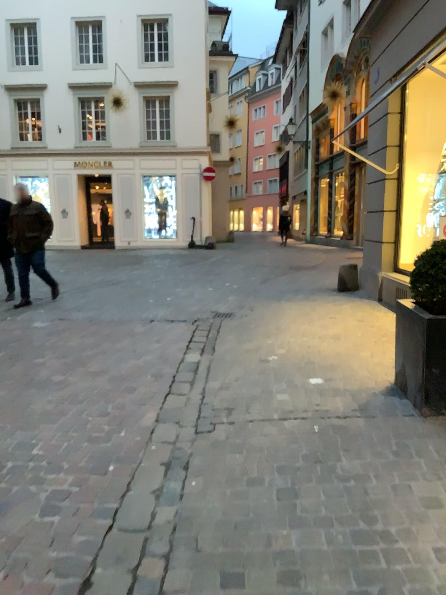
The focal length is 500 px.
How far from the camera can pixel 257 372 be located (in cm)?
384

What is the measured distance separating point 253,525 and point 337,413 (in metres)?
1.17

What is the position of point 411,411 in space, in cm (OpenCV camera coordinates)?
(112, 72, 295)

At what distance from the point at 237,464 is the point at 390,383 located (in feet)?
4.83

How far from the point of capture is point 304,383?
3.55 meters

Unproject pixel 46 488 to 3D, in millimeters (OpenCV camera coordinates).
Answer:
(-799, 896, 2260)

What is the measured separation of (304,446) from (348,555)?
830 millimetres

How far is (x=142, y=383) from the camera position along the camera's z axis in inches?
143

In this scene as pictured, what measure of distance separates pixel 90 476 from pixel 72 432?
20.6 inches

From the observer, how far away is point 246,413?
3.07 m

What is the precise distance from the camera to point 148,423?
2.98 meters

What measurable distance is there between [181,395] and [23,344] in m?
2.03

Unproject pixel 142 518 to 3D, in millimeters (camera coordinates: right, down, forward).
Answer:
(-334, 946, 2068)

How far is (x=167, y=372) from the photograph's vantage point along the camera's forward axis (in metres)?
3.89

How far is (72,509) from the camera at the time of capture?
2109 millimetres

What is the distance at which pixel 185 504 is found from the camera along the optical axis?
2160 millimetres

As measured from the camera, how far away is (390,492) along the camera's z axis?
2174 millimetres

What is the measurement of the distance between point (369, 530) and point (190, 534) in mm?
700
